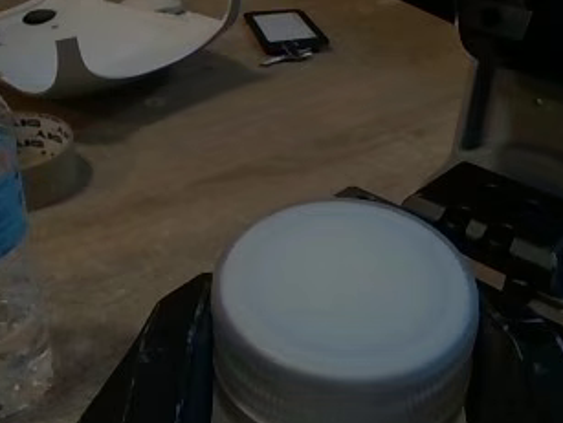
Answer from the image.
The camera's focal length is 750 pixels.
Q: Is distance camera to the cap near [342, 304] smaller than 0.04 m?
A: No
Q: please estimate depth for point [518, 336]
Measure in metres.
A: 0.089 m
Q: camera to point [13, 2] distance pls
Measure in metres.
A: 0.822 m
Q: quick check: point [21, 378] or point [279, 249] closer to cam?
A: Point [279, 249]
Q: So how far away from us is point [545, 251] in this picture, in metres?
A: 0.161 m
